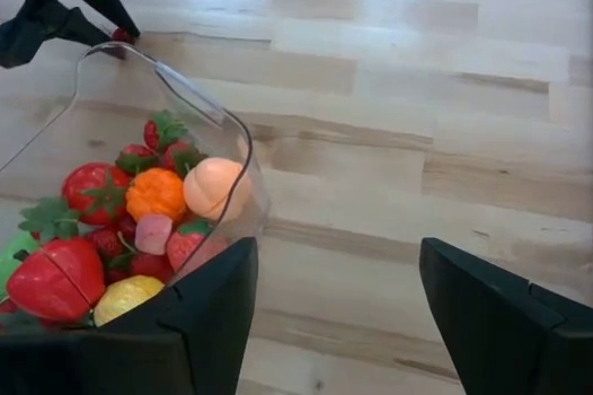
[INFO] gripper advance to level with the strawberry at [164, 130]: 235 mm
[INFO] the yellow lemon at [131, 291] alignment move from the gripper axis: 145 mm to the left, 106 mm down
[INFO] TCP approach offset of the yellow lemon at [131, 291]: 128 mm
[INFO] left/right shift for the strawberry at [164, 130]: 148 mm to the left
